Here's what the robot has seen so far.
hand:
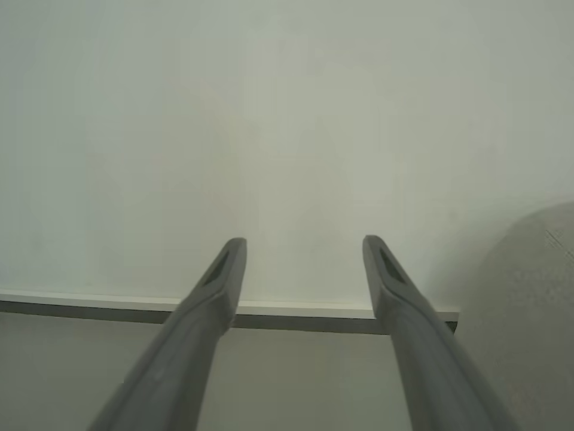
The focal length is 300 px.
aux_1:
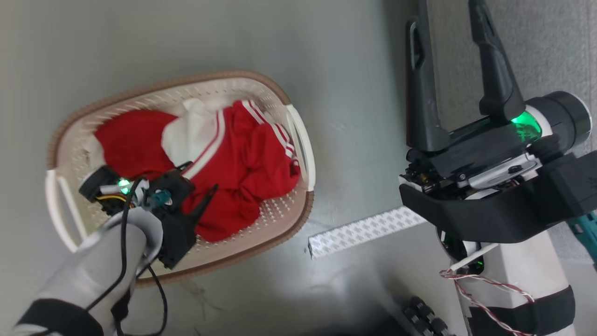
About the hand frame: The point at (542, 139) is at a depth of 32.1 cm.
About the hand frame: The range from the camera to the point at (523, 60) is 29.1 cm.
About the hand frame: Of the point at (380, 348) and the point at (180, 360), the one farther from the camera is the point at (380, 348).
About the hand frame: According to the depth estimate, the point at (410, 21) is 30.0 cm from the camera.
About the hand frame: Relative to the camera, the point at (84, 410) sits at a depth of 49.3 cm.
